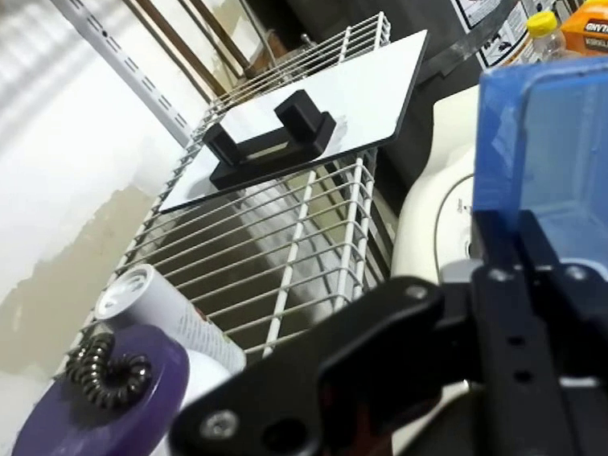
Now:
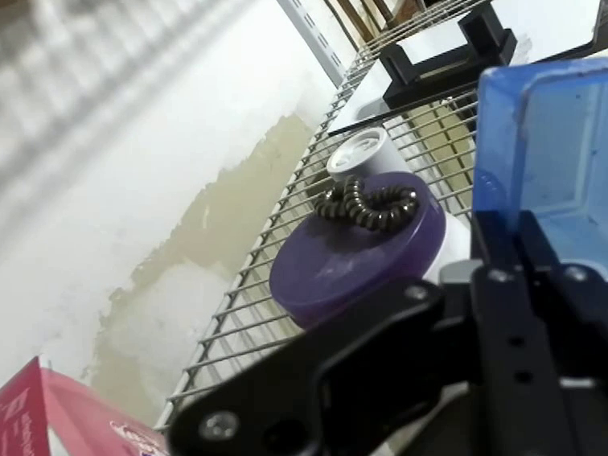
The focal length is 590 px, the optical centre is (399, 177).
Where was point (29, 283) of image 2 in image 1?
out of view
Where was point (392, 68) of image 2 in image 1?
[216, 151]
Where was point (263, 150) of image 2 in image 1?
[91, 232]
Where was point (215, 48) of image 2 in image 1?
[31, 130]
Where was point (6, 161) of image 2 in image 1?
out of view
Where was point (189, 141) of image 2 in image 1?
out of view
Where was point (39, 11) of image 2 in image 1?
out of view
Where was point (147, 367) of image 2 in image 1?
out of view
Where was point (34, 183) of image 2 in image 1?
out of view
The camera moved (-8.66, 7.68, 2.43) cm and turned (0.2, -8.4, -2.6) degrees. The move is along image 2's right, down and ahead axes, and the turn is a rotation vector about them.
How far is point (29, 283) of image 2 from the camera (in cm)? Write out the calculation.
Same point in image 1: out of view, so can't triangulate
Estimated depth ≈ 39.4 cm
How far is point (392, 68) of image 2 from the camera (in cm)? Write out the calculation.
Same point in image 1: (216, 151)
Lens distortion: small
Without the rotation = (216, 151) rotated by (-0.2, 8.4, 2.6) degrees = (309, 148)
Disparity in x = 309 - 392 = -83 px
Pixels from centre = 309 - 399 = -90 px
Depth = (focal length * move right - pixels from centre * move ahead) / disparity = (590 * (-8.66) - (-90) * 2.43) / (-83) = (-5109.4 - (-218.7)) / (-83) = -4890.7 / (-83) = 58.9 cm
